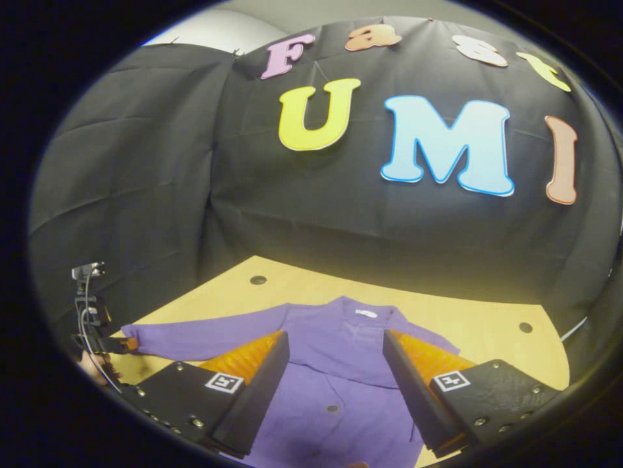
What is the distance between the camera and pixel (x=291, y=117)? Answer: 65.1 centimetres
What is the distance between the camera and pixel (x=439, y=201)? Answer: 45.5 centimetres
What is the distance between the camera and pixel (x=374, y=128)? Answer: 51.7 centimetres
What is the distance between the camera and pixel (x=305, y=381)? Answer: 25.8 centimetres
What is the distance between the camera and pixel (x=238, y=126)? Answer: 81.2 centimetres
